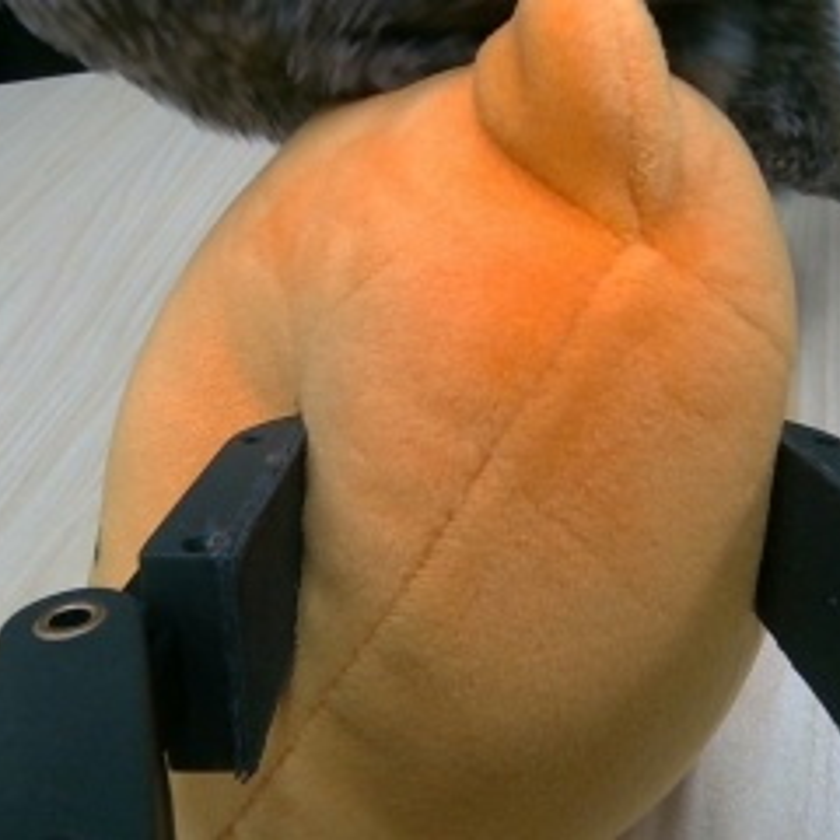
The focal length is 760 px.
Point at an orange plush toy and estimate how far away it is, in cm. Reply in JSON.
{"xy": [509, 474], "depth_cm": 7.7}
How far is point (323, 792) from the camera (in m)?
0.08
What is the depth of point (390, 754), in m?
0.08
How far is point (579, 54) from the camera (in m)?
0.07
